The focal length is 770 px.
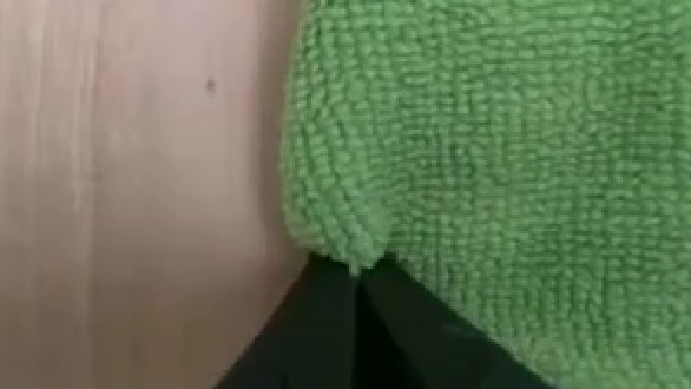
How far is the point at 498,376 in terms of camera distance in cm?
7.0

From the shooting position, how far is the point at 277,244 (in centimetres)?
10.3

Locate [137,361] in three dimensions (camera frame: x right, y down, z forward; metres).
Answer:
(-0.026, 0.021, 0.097)

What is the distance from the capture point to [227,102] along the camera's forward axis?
0.325 feet

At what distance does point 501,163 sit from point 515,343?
2.6 cm

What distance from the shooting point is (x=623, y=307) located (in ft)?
0.38

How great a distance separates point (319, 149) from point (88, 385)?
0.136ft

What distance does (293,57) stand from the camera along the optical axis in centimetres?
10.1

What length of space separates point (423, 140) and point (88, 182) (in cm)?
4.4

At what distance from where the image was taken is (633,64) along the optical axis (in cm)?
11.0

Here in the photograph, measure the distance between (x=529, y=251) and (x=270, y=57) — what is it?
0.05m

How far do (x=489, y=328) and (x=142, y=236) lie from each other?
5.0cm

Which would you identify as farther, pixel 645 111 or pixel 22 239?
pixel 645 111

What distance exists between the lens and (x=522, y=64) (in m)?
0.11

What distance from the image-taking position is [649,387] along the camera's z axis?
11.7 centimetres

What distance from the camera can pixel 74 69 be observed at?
9.1cm

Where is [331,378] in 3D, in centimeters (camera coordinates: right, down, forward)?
(-0.1, 1.6, 6.9)

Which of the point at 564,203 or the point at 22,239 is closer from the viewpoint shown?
the point at 22,239

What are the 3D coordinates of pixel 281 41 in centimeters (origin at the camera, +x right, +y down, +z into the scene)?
(-0.9, -2.0, 10.1)
